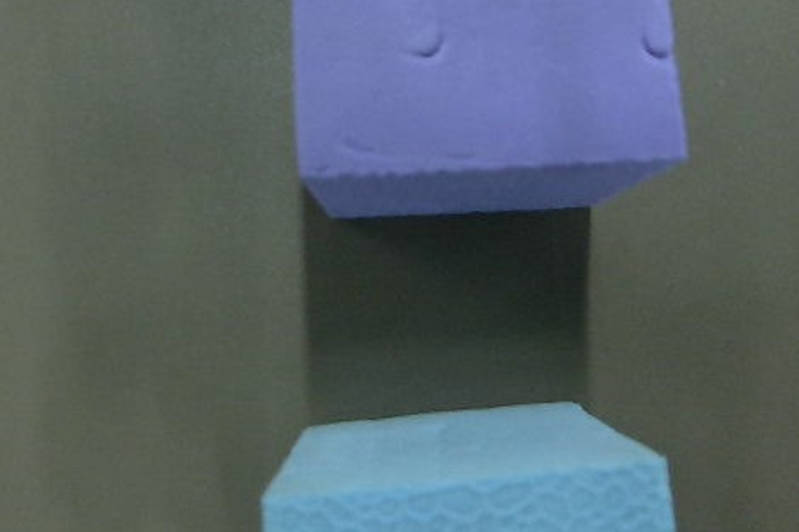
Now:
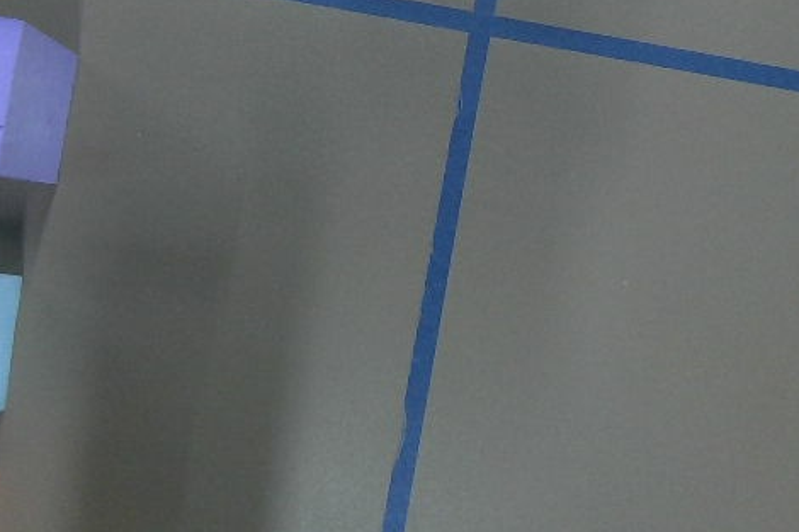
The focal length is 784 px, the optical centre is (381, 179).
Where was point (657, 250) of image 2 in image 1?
out of view
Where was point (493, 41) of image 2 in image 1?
out of view
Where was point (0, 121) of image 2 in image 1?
[662, 42]
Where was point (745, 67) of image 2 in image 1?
out of view
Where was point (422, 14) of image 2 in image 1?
out of view
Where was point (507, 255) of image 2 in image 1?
out of view
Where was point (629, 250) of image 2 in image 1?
out of view
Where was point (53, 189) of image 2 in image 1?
[589, 219]
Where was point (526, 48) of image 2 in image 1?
out of view
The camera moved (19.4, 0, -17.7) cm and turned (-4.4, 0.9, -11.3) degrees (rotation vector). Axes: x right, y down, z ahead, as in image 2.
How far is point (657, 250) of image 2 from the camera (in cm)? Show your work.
Match in image 1: out of view, so can't triangulate
Depth by eye: about 36.3 cm
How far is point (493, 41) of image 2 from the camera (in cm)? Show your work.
Match in image 1: out of view, so can't triangulate
Depth by eye: about 36.9 cm
